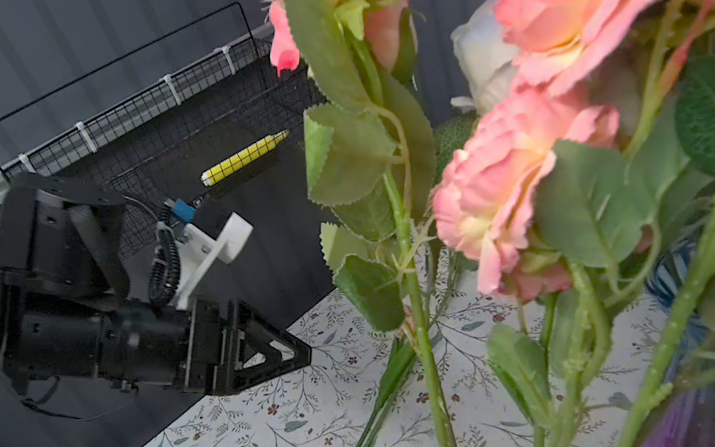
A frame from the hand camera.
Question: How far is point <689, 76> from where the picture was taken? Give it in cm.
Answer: 14.8 cm

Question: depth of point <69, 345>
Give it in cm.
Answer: 30.4 cm

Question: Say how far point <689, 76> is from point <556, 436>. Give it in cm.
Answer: 13.4 cm

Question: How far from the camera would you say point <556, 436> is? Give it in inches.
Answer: 8.1 in

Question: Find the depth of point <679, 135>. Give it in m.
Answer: 0.156 m

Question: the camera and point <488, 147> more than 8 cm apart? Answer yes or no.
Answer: Yes

